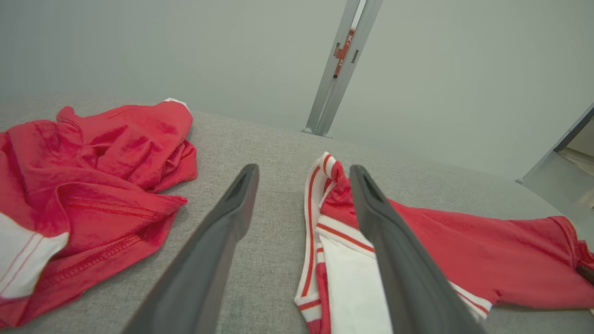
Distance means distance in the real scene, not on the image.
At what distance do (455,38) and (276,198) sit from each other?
2.322 feet

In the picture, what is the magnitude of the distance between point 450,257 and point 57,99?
54.5 centimetres

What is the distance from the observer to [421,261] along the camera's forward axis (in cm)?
6.1

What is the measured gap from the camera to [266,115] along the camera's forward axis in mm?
706

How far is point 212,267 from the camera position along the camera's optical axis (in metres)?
0.062

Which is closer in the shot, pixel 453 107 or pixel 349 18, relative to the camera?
pixel 349 18

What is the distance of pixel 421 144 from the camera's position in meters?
0.819

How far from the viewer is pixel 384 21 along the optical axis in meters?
0.583

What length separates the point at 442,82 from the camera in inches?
27.18

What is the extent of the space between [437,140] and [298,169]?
0.725m

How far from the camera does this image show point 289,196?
0.823 feet

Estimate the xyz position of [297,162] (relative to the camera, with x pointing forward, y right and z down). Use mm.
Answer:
(314, 0, 6)

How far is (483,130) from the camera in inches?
31.76

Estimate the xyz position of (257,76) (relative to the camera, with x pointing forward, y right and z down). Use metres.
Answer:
(0.638, -0.114, -0.230)

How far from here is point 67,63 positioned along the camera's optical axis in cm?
56.7

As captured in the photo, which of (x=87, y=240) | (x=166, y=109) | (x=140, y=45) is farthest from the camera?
(x=140, y=45)

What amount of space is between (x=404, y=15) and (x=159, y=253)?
0.714 m

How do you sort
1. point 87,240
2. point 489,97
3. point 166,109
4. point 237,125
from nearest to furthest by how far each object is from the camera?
point 87,240 < point 166,109 < point 237,125 < point 489,97

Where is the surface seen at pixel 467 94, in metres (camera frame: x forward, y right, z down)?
(0.722, 0.549, -0.206)

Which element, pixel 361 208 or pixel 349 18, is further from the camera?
pixel 349 18

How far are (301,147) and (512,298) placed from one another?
29.7cm

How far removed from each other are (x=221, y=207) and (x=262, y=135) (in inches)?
11.36

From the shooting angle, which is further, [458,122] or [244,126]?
[458,122]
